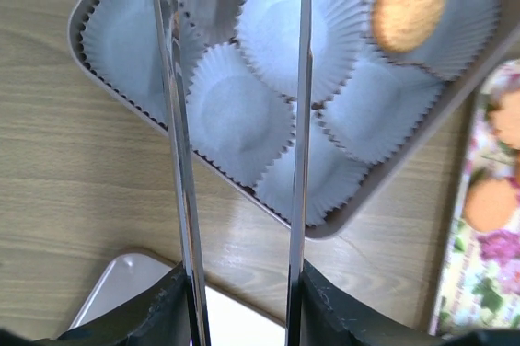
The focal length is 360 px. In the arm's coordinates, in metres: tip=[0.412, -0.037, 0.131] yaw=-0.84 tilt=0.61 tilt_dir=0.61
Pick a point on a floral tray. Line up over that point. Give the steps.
Floral tray: pixel (489, 284)
Going straight down, the gripper lands at: (232, 204)
Offset right in the picture ≈ 0.214 m
Offset up in the picture ≈ -0.075 m
Picture right, in the arm's axes = (cos(yaw), sin(yaw)) = (cos(-0.84), sin(-0.84)) = (0.667, -0.745)
Picture up, in the arm's axes = (-sin(yaw), cos(yaw)) = (0.745, 0.667)
Move = offset right × picture right + offset up × picture up = 0.214 × (0.667, -0.745) + (-0.075) × (0.745, 0.667) = (0.087, -0.209) m
New position = tip + move = (0.412, -0.037) + (0.087, -0.209) = (0.499, -0.246) m
Length of the move = √(0.087² + (-0.209)²) = 0.226 m
Lined up already (within 0.02 m)? 0.226 ≥ 0.02, so no
